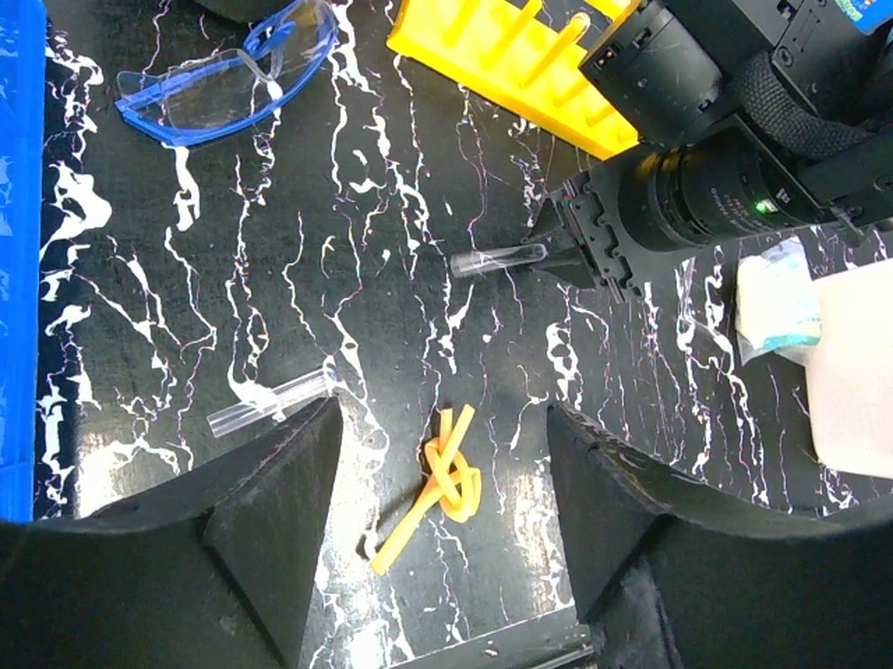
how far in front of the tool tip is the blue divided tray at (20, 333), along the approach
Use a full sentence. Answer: The approach-axis offset between the TCP and the blue divided tray at (20, 333) is 9.2 cm.
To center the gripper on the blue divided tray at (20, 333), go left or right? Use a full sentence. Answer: The side of the gripper that the blue divided tray at (20, 333) is on is the left.
